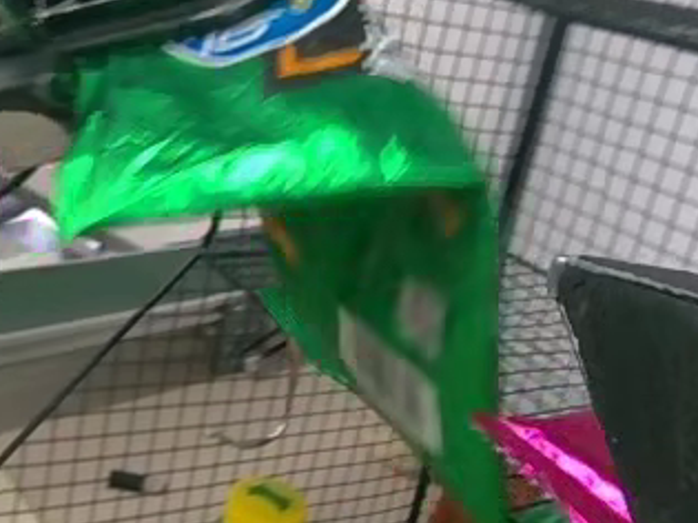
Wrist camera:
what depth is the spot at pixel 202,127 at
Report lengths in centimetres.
Approx. 18 cm
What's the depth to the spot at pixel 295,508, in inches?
Approx. 13 in
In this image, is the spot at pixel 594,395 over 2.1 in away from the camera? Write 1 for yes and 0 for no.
1
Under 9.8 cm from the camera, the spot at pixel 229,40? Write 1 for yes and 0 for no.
0
